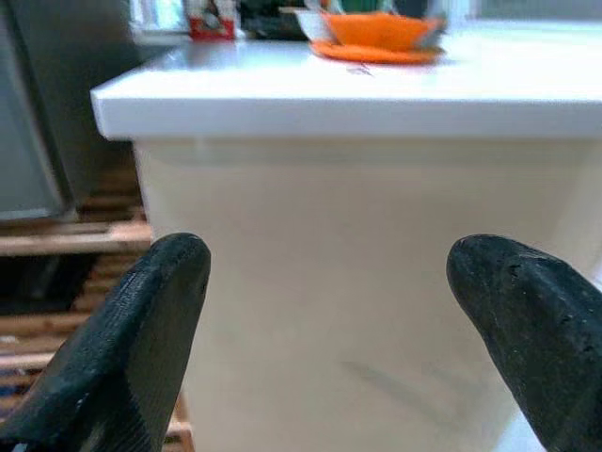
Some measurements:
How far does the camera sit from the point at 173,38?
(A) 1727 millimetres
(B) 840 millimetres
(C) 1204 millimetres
B
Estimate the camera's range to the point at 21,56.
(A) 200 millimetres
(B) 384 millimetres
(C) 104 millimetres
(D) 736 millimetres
B
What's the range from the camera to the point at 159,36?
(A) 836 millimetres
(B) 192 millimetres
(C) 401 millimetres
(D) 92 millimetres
A
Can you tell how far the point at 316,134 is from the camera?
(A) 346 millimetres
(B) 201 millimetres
A
